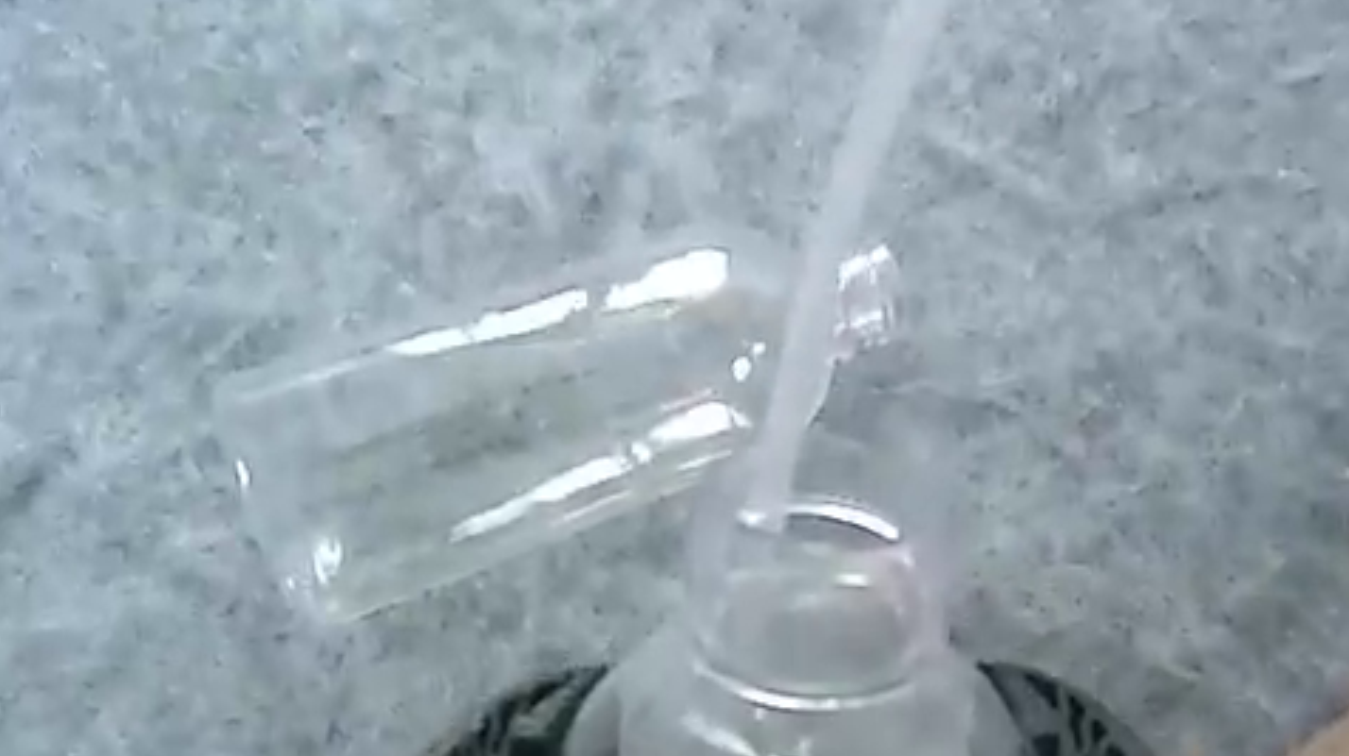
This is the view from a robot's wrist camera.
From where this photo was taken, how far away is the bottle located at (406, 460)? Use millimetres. 227 mm
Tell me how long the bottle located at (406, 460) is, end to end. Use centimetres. 9.7 cm
